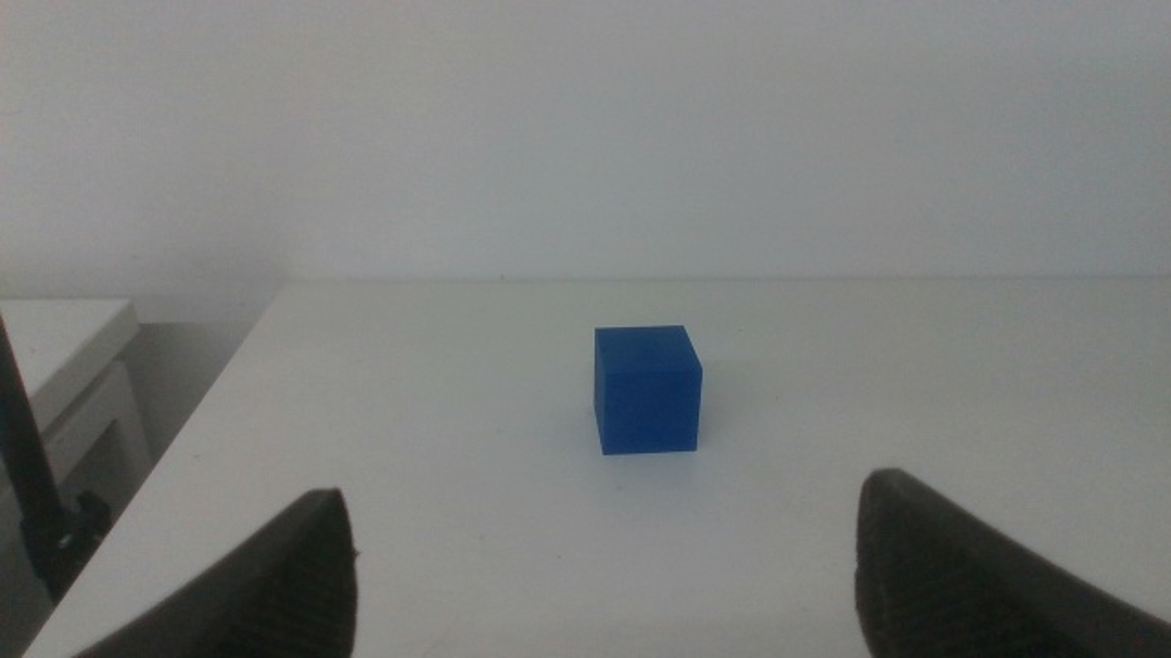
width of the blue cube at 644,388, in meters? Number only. 0.054
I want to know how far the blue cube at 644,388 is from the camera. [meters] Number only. 0.415
